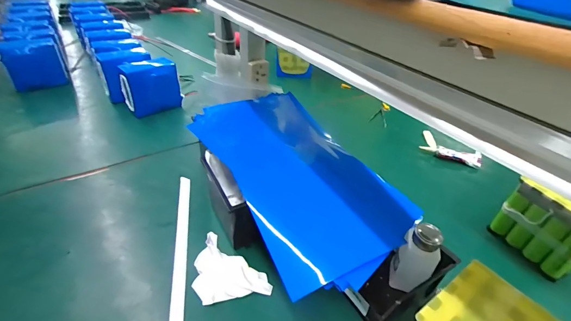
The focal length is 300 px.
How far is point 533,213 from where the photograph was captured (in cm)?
55.4

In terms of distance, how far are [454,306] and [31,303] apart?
1.946 ft

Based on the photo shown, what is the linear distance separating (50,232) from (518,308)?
0.772m

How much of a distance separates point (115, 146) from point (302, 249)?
0.678m

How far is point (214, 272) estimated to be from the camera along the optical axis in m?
0.505

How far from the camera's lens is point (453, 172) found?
2.519 ft

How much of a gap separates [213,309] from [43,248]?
373mm

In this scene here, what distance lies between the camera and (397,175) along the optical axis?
78.2 cm

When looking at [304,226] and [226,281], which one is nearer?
[226,281]

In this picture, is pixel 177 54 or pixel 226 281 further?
pixel 177 54

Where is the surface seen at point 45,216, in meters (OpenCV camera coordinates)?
(-0.484, 0.112, 0.612)

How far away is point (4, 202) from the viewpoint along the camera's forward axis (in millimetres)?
657

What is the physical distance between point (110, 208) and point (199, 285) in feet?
0.951

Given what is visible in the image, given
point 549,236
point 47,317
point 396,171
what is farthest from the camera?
point 396,171

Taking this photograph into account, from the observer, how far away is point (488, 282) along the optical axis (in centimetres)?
38.5

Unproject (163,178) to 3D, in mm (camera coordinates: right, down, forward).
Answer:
(-291, 44, 727)

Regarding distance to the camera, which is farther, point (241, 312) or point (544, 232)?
point (544, 232)

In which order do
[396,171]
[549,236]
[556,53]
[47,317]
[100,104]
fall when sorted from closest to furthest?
[556,53] < [47,317] < [549,236] < [396,171] < [100,104]

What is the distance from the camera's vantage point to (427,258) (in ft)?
1.517

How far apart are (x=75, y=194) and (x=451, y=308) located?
72.3 centimetres

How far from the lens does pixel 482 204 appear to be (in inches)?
26.43

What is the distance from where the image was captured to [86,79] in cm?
123.8

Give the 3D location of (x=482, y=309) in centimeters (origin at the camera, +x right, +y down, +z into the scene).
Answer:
(22.9, 17.3, 35.4)
